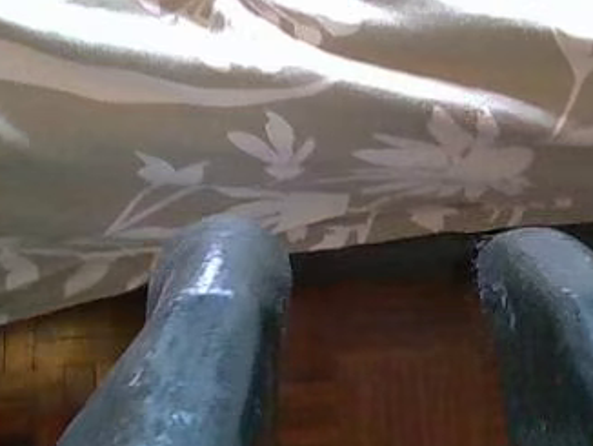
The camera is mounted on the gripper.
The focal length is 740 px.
Estimate the distance between the camera and the point at 184,13. [inches] -> Approx. 8.7 inches
Estimate the distance between the camera and the point at 382,90. [inches] -> Approx. 9.3 inches
Estimate the distance between the camera and the point at 371,0. [inches] -> Approx. 8.6 inches
